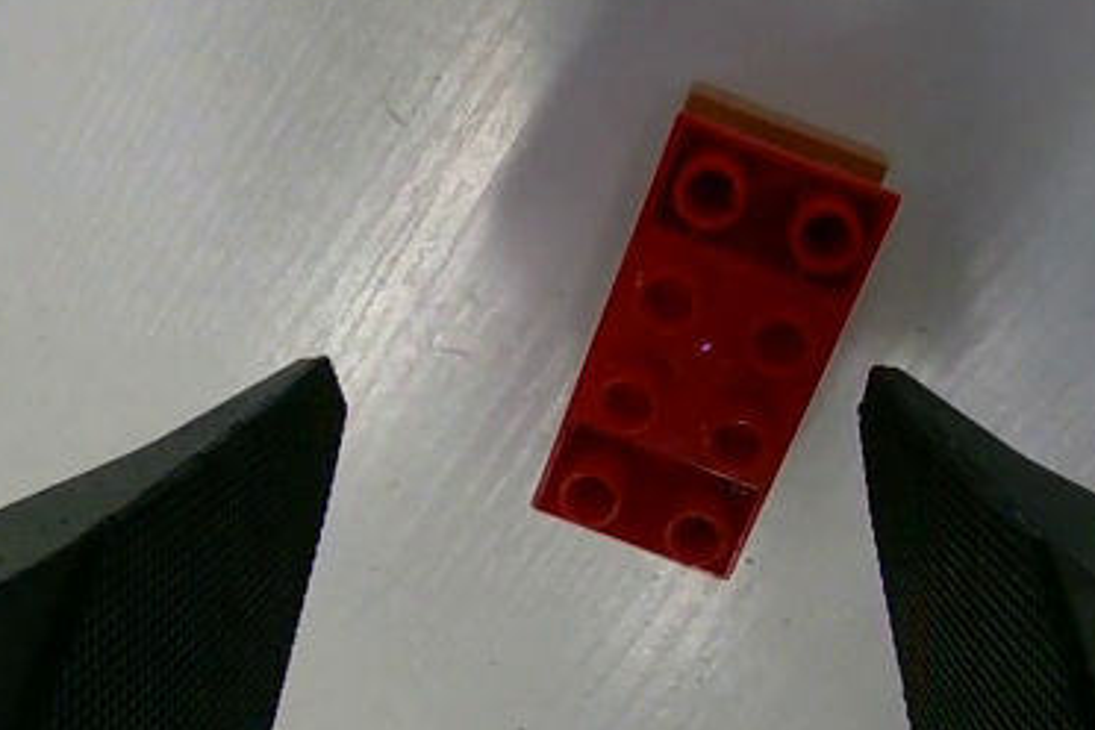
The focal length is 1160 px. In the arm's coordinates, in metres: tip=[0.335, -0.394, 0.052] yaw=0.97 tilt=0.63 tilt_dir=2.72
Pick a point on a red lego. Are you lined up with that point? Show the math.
Red lego: at (766, 219)
Where the gripper would land if lowered vertically: (609, 354)
Offset right in the image ≈ 0.021 m
Offset up in the image ≈ 0.019 m
Image right, in the arm's axes = (cos(yaw), sin(yaw)) = (cos(0.97), sin(0.97)) = (0.565, 0.825)
Image up, in the arm's axes = (-sin(yaw), cos(yaw)) = (-0.825, 0.565)
Move = offset right · image right + offset up · image up = 0.021 · (0.565, 0.825) + 0.019 · (-0.825, 0.565) = (-0.004, 0.028) m
New position = tip + move = (0.335, -0.394) + (-0.004, 0.028) = (0.331, -0.366) m
Distance to move = √((-0.004)² + 0.028²) = 0.028 m
Lined up (within 0.02 m)? 0.028 ≥ 0.02, so no
